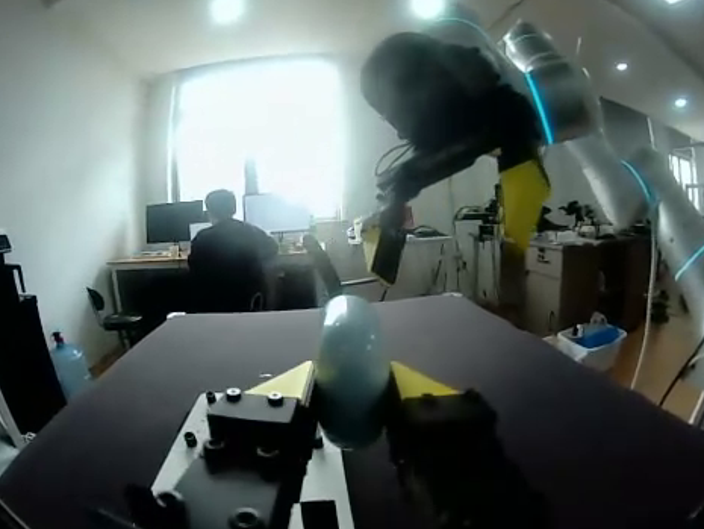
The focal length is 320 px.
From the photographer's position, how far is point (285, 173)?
2.75 m

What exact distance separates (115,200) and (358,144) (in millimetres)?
2260

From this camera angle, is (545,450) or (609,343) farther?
(609,343)

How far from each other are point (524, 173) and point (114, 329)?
214.1cm

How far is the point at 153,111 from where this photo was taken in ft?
8.08

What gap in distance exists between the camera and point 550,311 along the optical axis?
160.8 cm

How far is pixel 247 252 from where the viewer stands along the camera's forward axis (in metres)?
1.68

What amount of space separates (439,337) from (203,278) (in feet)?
4.83

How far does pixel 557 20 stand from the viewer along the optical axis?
1.69m

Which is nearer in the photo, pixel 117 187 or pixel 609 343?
pixel 609 343

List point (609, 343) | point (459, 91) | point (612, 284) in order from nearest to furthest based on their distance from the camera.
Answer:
point (459, 91) < point (609, 343) < point (612, 284)

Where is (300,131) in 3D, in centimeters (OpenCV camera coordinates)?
(-47.0, -120.9, 269.8)

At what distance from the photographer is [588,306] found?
1537 mm

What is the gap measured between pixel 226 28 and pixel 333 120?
1.31m

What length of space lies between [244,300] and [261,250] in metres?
0.30

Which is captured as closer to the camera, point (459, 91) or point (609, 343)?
point (459, 91)

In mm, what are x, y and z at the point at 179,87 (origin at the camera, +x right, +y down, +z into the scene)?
(-1727, -1735, 2470)

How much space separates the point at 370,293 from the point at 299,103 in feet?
5.97

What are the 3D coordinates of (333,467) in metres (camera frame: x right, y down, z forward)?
(-0.015, 0.167, 0.224)

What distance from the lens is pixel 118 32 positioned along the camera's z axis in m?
1.50

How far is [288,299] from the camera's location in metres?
2.24

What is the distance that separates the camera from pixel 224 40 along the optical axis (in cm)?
207.4

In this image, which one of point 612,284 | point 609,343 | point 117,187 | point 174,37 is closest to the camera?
point 609,343
